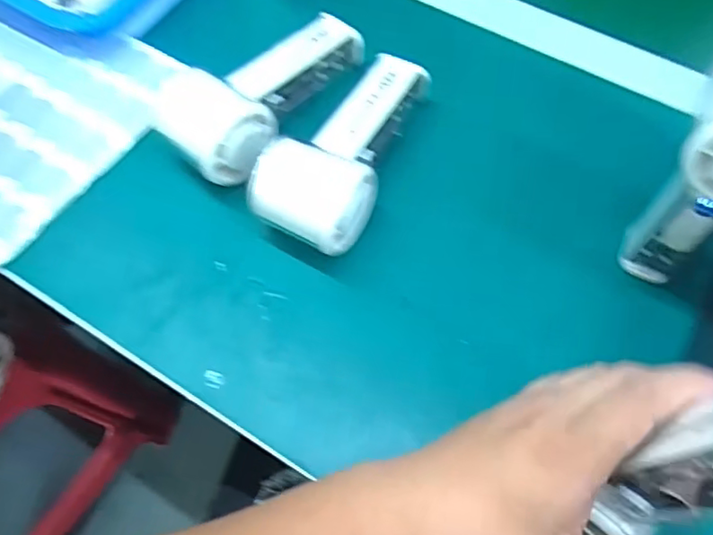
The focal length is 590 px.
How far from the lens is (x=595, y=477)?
23.0cm

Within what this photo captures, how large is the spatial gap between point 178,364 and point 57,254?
109 mm

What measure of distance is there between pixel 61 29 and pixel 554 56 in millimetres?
372

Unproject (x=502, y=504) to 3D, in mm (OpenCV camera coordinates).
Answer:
(58, 94, 235)

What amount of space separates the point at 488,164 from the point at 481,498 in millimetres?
288

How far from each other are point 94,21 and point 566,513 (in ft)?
1.430

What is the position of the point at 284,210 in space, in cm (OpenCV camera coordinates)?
(-4.3, -3.4, 35.8)

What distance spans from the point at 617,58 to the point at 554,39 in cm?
5.1

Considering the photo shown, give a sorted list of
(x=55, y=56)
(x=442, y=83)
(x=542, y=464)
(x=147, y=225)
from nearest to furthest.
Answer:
(x=542, y=464), (x=147, y=225), (x=55, y=56), (x=442, y=83)

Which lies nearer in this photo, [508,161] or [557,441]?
[557,441]

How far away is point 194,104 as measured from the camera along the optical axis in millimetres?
382

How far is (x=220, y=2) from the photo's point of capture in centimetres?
48.8

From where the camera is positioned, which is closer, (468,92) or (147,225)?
(147,225)

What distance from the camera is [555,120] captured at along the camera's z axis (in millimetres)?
460

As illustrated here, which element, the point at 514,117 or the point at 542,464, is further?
the point at 514,117

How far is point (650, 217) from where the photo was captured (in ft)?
1.260

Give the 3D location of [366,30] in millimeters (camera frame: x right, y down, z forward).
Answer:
(9, -197, 496)

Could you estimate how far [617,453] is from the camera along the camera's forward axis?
0.230m

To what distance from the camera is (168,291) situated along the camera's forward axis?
377 mm

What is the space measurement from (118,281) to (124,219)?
1.66 inches

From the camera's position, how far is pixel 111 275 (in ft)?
1.234

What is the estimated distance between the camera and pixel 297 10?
0.499m

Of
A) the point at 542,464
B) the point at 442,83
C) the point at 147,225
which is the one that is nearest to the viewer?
the point at 542,464
